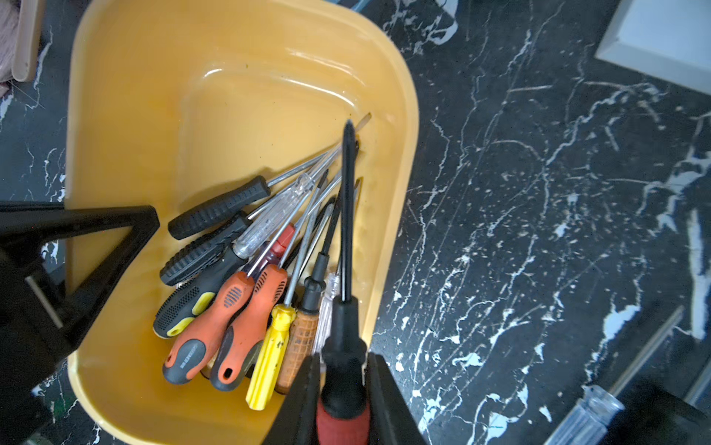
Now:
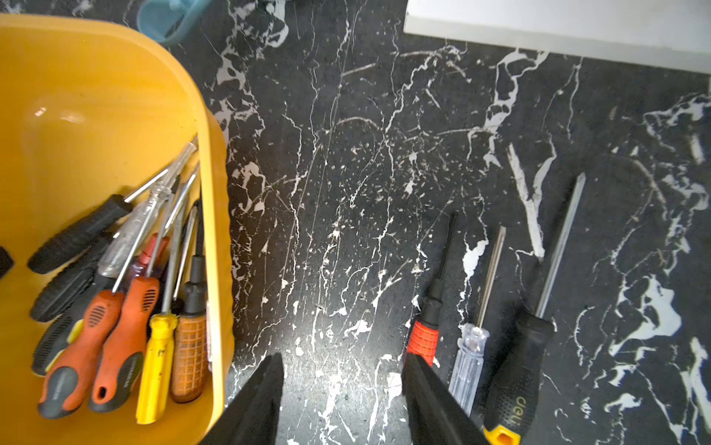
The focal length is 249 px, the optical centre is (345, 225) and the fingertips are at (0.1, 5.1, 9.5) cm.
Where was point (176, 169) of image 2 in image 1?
[327, 162]
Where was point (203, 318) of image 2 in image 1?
[317, 317]
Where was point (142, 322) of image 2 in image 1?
[269, 311]
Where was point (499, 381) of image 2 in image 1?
out of view
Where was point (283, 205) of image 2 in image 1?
[412, 216]
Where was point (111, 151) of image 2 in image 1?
[258, 127]
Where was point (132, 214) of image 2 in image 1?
[272, 199]
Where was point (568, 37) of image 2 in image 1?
out of view
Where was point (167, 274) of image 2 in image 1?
[292, 266]
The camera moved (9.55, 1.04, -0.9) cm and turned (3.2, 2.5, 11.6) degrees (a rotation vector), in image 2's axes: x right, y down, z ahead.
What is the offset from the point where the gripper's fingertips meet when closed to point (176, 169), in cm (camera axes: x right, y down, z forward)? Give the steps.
Same point in image 1: (327, 162)
Lens distortion: small
Without the rotation = (327, 162) rotated by (-3.2, -2.5, -11.6) degrees = (306, 182)
Parallax in x = 306 - 176 = 130 px
Pixels from centre = 306 - 345 = -39 px
Depth = (focal length * move right - pixels from centre * move ahead) / parallax = (249 * 9.55 - (-39) * (-0.9)) / 130 = (2377.95 - 35.1) / 130 = 2342.85 / 130 = 18.0 cm
Right of the camera: about -12.2 cm
Down from the camera: about -3.8 cm
From the fingertips = (right, down, depth) - fingertips = (-12.2, -3.8, 18.0) - (0.1, 5.1, 9.5) = (-12.3, -8.9, 8.5) cm
Would the fingertips close on that exact spot? no
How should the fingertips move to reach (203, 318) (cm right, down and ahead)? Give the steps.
Same point in image 1: (317, 317)
Lens distortion: small
Without the rotation = (317, 317) rotated by (-3.2, -2.5, -11.6) degrees = (326, 339)
Parallax in x = 326 - 203 = 123 px
Pixels from centre = 326 - 345 = -19 px
Depth = (focal length * move right - pixels from centre * move ahead) / parallax = (249 * 9.55 - (-19) * (-0.9)) / 123 = (2377.95 - 17.1) / 123 = 2360.85 / 123 = 19.2 cm
Right of the camera: about -10.9 cm
Down from the camera: about 6.7 cm
From the fingertips = (right, down, depth) - fingertips = (-10.9, 6.7, 19.2) - (0.1, 5.1, 9.5) = (-11.0, 1.6, 9.7) cm
Would the fingertips close on that exact spot? no
